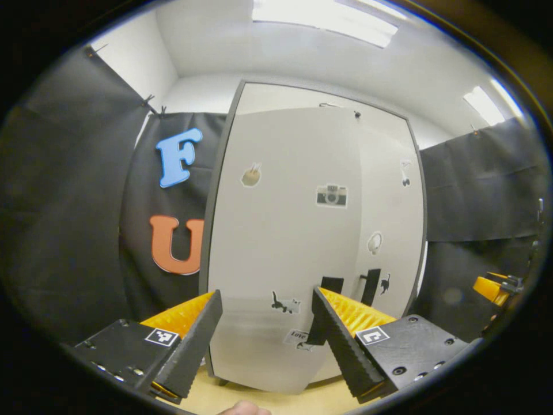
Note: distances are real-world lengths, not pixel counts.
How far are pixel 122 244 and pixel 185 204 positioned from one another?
413 millimetres

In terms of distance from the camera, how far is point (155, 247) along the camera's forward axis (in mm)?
722

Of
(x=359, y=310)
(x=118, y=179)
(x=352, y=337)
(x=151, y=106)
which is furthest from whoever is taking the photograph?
(x=151, y=106)

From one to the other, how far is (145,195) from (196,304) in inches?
34.03

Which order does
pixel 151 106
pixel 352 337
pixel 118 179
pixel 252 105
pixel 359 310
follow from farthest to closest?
pixel 151 106 → pixel 118 179 → pixel 252 105 → pixel 359 310 → pixel 352 337

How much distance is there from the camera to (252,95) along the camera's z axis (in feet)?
1.222

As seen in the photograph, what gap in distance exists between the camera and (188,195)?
805mm

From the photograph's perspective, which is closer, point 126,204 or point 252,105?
point 252,105

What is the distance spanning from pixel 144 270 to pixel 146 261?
0.054 metres

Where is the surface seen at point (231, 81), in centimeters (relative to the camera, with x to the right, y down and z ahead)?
(-30.7, -100.9, 97.7)

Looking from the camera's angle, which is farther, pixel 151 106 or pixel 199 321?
pixel 151 106

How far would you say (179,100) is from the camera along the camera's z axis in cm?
86.4

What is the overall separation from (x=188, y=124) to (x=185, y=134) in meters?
0.083

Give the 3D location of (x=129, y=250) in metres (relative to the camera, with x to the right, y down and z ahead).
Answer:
(-0.712, 0.235, 0.659)

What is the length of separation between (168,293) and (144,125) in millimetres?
1048

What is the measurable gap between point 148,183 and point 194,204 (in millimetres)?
280

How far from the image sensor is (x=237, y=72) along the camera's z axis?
39.01 inches

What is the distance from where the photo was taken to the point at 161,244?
73.5 cm

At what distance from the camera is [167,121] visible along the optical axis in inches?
32.22

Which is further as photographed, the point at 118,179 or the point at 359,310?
the point at 118,179

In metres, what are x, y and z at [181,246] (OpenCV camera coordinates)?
(-0.446, 0.208, 0.768)

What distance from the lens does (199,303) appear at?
112mm

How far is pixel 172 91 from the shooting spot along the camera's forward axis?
33.73 inches
